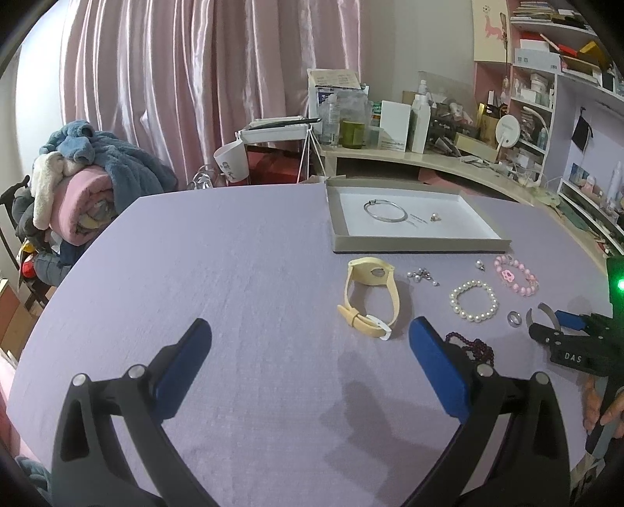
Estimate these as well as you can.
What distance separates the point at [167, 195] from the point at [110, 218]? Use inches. 18.8 in.
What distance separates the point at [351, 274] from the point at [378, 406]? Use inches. 5.1 in.
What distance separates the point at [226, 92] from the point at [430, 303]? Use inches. 42.5 in.
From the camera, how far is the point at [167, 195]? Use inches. 18.4 in.
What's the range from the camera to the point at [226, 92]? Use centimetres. 82.0 cm.
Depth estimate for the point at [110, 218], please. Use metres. 0.666 m.
